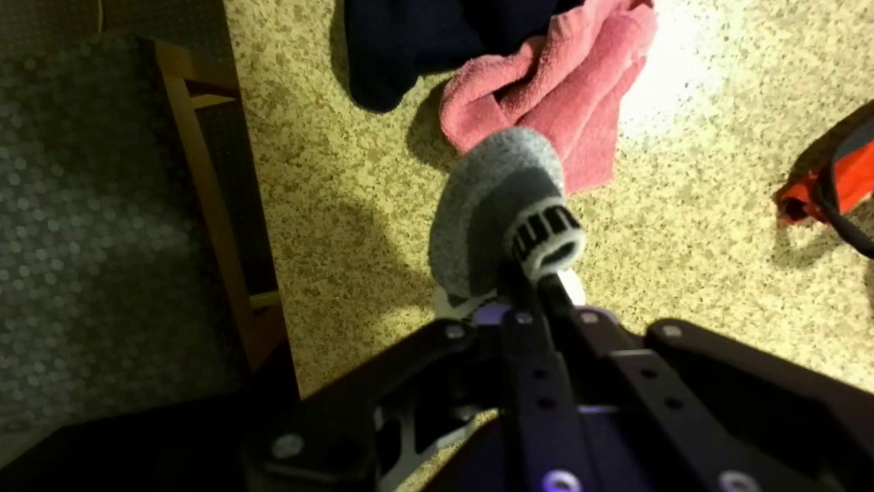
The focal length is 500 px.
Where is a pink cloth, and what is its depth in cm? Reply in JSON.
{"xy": [550, 89], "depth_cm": 31.4}
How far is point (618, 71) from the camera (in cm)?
32.6
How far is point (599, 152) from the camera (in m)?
0.368
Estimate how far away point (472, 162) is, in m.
0.159
